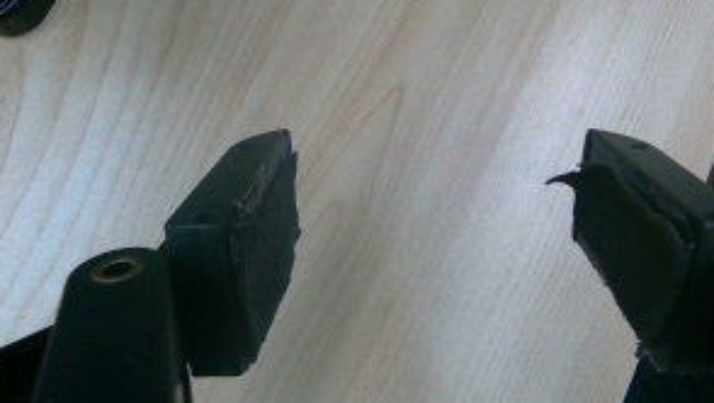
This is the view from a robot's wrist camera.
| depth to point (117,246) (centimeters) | 18.9 |
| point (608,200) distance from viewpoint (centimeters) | 9.2 |
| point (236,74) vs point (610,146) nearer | point (610,146) |
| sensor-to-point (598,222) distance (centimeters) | 9.6 |
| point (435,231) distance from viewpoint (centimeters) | 19.2 |
